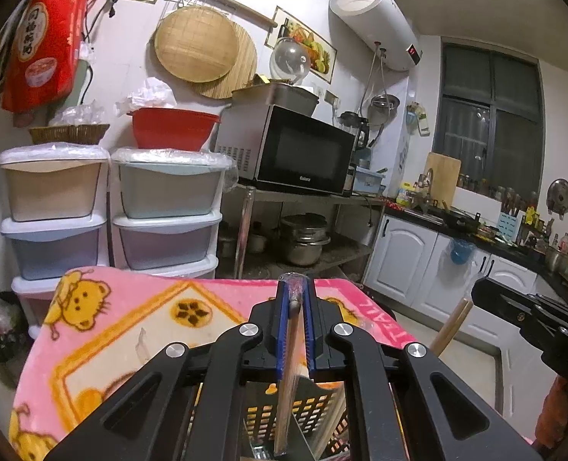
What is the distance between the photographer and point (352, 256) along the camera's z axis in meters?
1.40

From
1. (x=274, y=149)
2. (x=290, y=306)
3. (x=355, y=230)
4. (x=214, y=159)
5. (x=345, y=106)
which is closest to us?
(x=290, y=306)

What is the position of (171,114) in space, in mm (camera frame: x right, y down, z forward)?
(-294, -298, 506)

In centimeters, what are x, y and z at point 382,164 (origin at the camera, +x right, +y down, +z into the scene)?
(81.7, -55.7, 179.7)

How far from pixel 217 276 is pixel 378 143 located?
1.67m

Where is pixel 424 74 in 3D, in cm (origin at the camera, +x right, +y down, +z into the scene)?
(133.9, -151.5, 159.9)

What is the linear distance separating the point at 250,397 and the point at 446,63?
113.81 inches

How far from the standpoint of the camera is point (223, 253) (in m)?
0.99

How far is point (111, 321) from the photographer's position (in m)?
0.33

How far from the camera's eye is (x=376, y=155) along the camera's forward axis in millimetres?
1810

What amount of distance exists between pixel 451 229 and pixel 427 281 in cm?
39.7

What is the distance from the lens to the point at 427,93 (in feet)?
5.36

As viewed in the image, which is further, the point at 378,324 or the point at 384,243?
the point at 384,243

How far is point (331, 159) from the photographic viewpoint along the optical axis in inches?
34.12

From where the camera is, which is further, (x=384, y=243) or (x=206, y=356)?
(x=384, y=243)

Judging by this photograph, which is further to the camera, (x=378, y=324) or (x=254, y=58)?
(x=254, y=58)

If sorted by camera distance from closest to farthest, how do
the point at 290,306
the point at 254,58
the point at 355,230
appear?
the point at 290,306 < the point at 254,58 < the point at 355,230

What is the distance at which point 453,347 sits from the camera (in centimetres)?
115.4

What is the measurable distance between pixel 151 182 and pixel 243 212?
11.68 inches

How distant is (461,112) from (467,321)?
1.91m

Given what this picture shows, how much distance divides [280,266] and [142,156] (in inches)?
29.58

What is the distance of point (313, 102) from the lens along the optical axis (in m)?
0.79

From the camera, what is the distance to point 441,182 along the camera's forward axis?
1.64 metres
